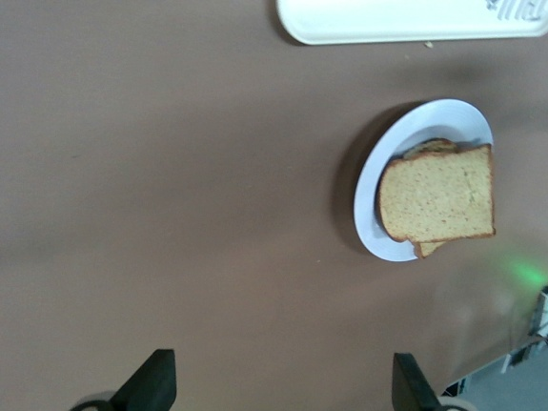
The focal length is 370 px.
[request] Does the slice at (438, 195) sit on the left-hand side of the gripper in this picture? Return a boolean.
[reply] false
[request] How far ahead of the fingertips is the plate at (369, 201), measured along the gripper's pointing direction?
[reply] around 294 millimeters
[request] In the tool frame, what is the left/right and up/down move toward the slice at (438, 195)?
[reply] 169 millimeters to the right / 82 millimeters up
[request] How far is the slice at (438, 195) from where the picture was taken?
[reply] around 450 millimeters
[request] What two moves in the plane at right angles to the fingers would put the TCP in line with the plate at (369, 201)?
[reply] 84 millimeters to the right / 75 millimeters up
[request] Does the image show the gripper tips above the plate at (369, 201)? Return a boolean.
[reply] false
